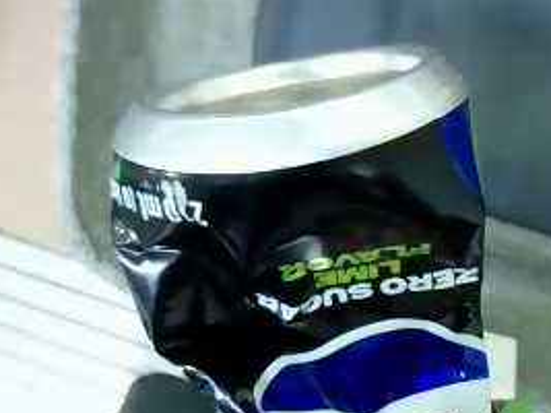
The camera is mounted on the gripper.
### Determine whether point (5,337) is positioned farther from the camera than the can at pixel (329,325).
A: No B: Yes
B

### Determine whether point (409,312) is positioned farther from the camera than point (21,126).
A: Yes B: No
B

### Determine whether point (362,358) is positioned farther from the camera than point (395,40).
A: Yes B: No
B

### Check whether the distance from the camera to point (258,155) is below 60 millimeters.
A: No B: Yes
A

